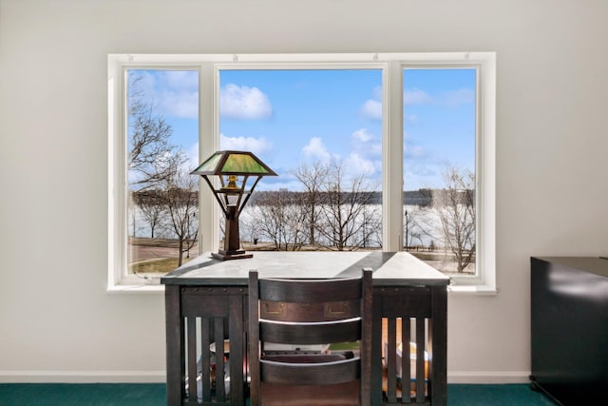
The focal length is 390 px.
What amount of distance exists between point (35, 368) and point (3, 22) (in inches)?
92.0

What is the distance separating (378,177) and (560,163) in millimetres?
1195

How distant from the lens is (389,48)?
258 centimetres

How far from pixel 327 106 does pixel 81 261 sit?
200 cm

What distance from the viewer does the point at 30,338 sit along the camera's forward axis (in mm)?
2613

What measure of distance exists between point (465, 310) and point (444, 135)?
1214mm

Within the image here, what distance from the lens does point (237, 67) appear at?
2727 millimetres

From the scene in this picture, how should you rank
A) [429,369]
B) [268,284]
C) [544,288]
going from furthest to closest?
1. [544,288]
2. [429,369]
3. [268,284]

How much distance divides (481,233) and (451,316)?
24.2 inches

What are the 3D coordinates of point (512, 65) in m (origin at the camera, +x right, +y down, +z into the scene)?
(1.39, -0.92, 2.57)

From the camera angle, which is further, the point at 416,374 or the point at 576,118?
the point at 576,118

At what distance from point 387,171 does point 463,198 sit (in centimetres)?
58

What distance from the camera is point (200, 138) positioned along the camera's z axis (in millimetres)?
2709

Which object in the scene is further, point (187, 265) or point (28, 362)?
point (28, 362)

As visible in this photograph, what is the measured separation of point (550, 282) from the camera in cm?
235

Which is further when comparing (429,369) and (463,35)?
(463,35)

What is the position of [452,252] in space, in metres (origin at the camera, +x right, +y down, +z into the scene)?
(1.06, 0.35, 2.76)

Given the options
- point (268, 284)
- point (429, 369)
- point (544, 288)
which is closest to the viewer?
point (268, 284)

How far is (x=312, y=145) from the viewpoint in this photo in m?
2.76

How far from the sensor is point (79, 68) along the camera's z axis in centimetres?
260

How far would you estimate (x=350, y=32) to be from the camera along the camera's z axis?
258 cm

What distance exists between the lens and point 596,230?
8.41 feet

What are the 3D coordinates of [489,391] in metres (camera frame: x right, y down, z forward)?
(1.20, 1.22, 2.50)
